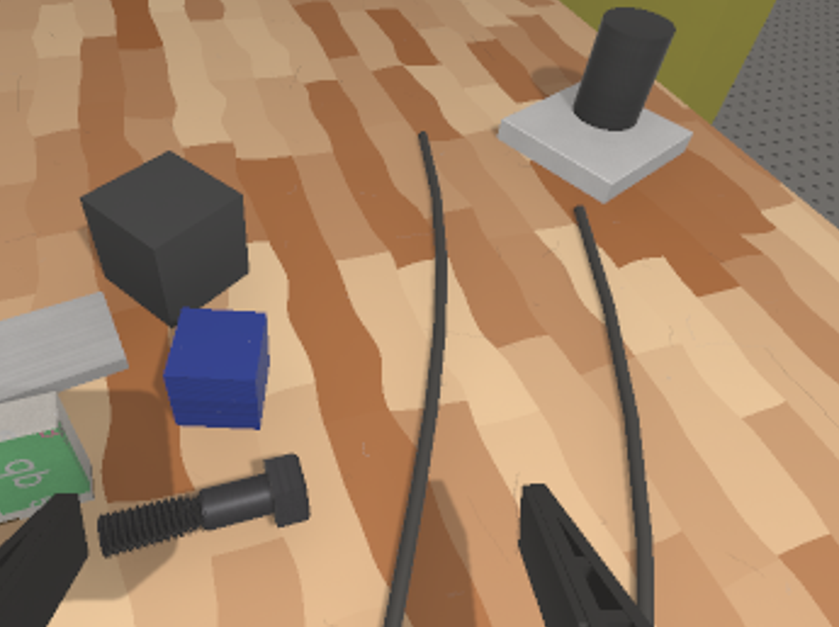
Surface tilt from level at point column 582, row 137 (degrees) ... 1
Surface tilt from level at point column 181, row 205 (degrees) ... 0
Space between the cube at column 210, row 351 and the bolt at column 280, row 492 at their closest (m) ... 0.016
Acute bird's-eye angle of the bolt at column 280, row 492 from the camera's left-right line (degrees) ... 21
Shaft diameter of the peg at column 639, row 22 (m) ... 0.033
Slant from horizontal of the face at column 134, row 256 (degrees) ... 90
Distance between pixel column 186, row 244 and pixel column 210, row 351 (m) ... 0.043
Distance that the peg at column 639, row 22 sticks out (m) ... 0.048
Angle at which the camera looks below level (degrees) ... 48
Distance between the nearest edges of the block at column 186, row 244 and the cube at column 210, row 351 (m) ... 0.017
